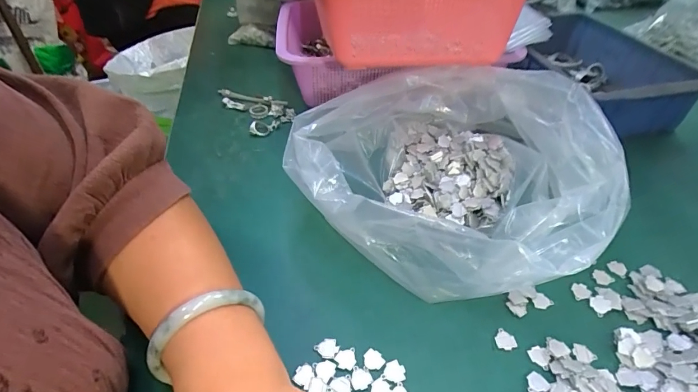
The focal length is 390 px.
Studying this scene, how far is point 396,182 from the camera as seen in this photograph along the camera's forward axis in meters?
0.377

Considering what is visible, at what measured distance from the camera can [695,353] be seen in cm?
26.9

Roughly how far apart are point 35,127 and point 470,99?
0.373m

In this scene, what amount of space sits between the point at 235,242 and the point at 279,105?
0.223 m

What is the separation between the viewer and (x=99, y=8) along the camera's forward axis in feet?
3.004

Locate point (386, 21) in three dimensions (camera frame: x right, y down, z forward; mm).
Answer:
(45, -209, 471)

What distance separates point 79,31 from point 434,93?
1.849 meters

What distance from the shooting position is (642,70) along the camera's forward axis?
541 mm

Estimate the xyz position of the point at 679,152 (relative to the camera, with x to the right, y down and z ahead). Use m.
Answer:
(0.397, -0.053, 0.474)

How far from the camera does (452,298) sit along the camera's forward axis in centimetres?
30.9

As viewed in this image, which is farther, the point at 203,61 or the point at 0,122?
the point at 203,61

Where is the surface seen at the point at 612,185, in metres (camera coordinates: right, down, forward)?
(0.202, -0.008, 0.302)

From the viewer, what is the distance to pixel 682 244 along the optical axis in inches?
14.37

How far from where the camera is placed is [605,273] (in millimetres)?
334

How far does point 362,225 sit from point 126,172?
6.28 inches

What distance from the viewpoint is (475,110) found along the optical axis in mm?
429

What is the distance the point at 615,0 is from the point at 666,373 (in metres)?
0.892

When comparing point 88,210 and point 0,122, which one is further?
point 88,210

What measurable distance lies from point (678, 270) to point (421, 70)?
0.292m

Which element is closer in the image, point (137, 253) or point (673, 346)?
point (137, 253)

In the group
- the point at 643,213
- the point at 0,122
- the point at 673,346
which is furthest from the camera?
the point at 643,213

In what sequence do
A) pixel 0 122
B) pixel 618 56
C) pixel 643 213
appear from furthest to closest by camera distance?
pixel 618 56 > pixel 643 213 > pixel 0 122

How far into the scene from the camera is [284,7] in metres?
0.599
